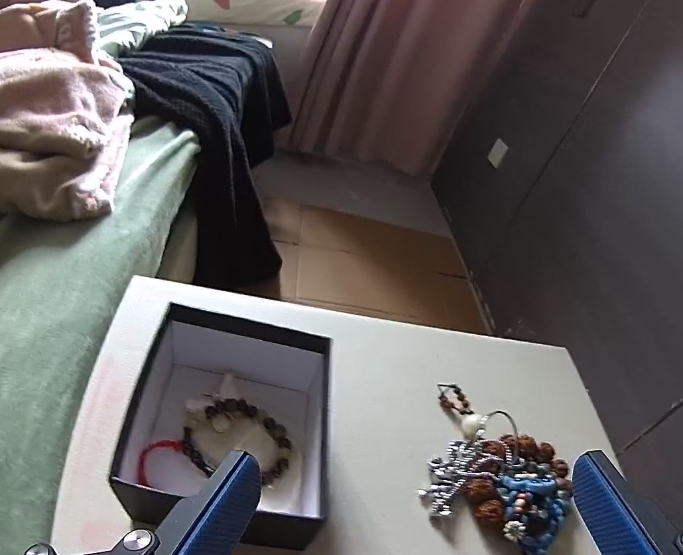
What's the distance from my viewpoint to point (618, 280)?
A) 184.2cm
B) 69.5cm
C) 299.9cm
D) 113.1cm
B)
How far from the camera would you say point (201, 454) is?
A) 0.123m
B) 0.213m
B)
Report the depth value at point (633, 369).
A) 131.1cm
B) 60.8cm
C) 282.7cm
B)
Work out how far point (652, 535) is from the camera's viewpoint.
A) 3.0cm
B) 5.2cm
B)
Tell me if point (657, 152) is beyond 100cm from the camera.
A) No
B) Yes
A)
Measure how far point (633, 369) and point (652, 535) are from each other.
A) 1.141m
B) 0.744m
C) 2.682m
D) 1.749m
B)
